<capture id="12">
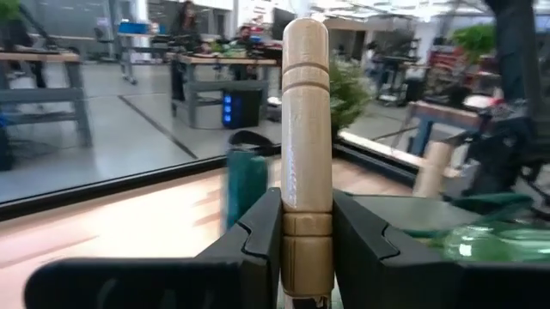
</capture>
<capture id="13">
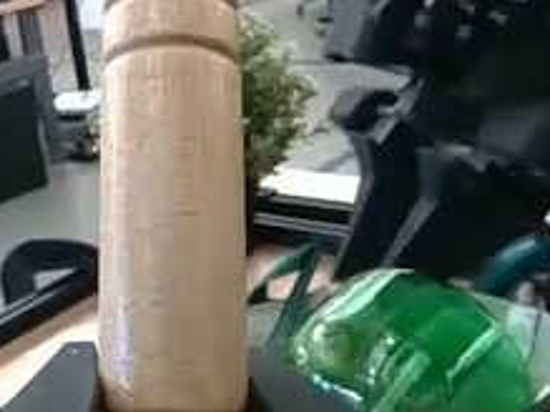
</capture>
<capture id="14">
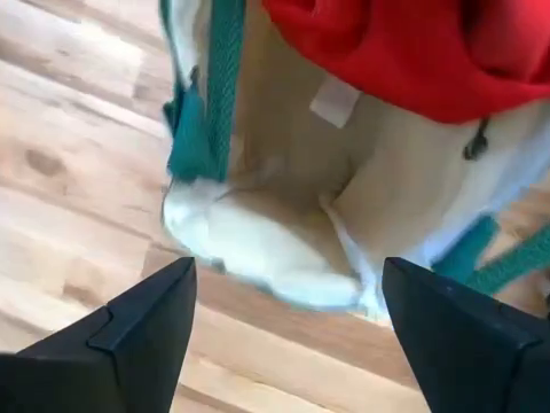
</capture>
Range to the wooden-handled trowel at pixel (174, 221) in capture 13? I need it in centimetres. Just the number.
9.1
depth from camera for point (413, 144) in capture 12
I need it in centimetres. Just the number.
155.5
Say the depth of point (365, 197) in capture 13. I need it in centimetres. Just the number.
41.9
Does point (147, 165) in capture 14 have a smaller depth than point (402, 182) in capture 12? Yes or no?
Yes.
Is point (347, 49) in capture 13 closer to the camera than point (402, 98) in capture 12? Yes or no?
Yes.
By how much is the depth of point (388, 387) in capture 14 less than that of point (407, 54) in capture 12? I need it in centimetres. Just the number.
404.7
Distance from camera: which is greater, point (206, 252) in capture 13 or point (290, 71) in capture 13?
point (290, 71) in capture 13
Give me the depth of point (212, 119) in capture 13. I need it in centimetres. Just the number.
9.5
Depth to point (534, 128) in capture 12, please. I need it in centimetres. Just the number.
37.9
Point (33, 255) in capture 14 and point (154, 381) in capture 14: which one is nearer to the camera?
point (154, 381) in capture 14
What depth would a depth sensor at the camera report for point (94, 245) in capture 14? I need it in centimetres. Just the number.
30.3
